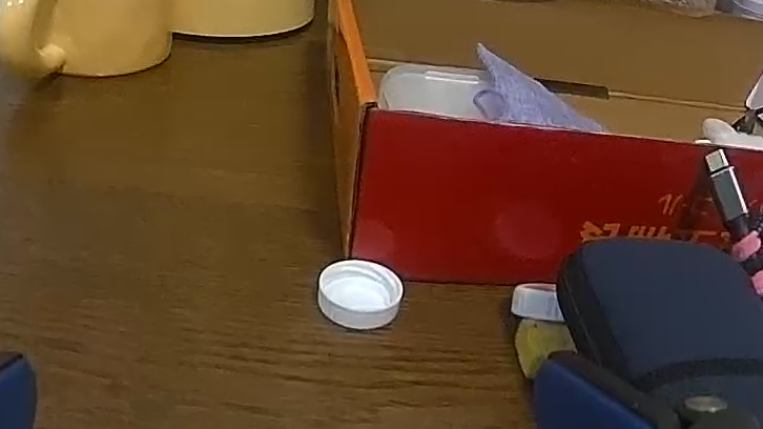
Reading the photo as a north-up map, which of the yellow mug or the white bottle cap @ x=358, y=295 would you reach first when walking in from its northern edge?
the yellow mug
Listing the yellow mug and the white bottle cap @ x=358, y=295 by position from left to right, someone accidentally reversed the order. Which ended up last, the white bottle cap @ x=358, y=295 or the yellow mug?
the yellow mug
From the camera's perspective, is 'to the left of the white bottle cap @ x=358, y=295' a wrong description of where the yellow mug is?
no
Picture a shutter sliding up over the image from the bottom. Which gets covered first: the yellow mug or the white bottle cap @ x=358, y=295?
the white bottle cap
If this were one lens of a stereo pair, which would show the smaller disparity between left and right images: the white bottle cap @ x=358, y=295 or the yellow mug?
the yellow mug
